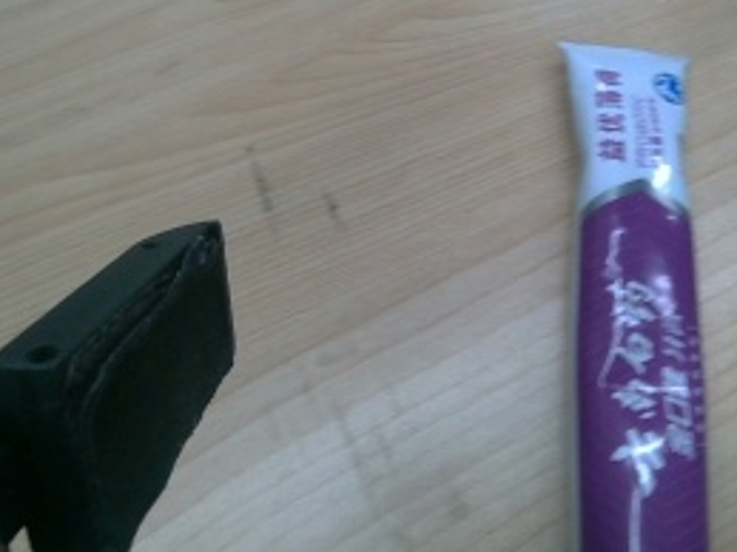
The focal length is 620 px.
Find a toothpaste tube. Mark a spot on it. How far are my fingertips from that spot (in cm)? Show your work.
Where the fingertips would meet: pixel (491, 251), depth ≈ 11.4 cm
Toothpaste tube: pixel (641, 416), depth ≈ 15.0 cm
Ahead = object depth − fingertip depth = 15.0 − 11.4 = 3.6 cm
Right of the fingertips ≈ 4.0 cm
Down from the fingertips ≈ 4.3 cm
Distance = √(ahead² + right² + down²) = √(3.6² + 4.0² + 4.3²) = 6.9 cm
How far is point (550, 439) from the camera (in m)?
0.171
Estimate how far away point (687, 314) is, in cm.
16.5
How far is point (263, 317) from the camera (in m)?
0.196
